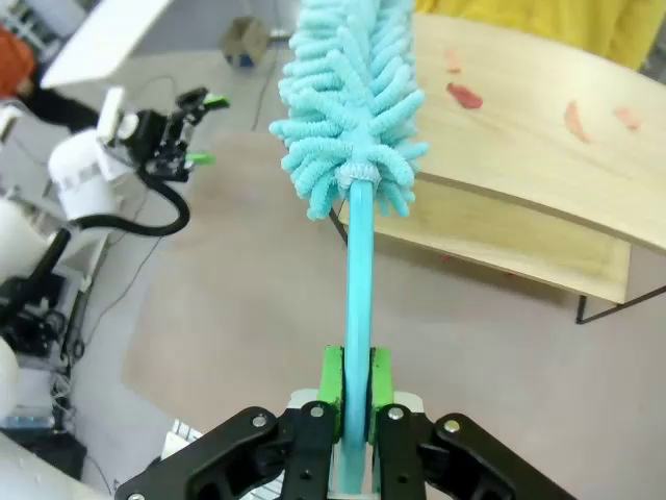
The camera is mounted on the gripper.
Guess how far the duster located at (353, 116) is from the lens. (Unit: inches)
Around 5.5 in.
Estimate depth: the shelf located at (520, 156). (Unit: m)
The depth is 0.263 m.
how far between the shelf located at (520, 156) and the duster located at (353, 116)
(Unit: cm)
The distance is about 19.0 cm.
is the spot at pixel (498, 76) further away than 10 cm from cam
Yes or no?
Yes.
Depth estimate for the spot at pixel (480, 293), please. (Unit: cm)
Estimated at 61.6 cm.
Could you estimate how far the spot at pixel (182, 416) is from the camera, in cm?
About 72.2 cm.
